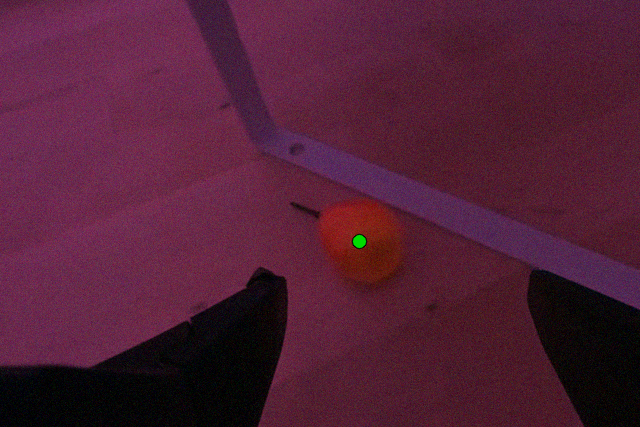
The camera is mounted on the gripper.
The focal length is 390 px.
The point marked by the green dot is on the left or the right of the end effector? Left
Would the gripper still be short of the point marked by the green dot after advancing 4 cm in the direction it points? No
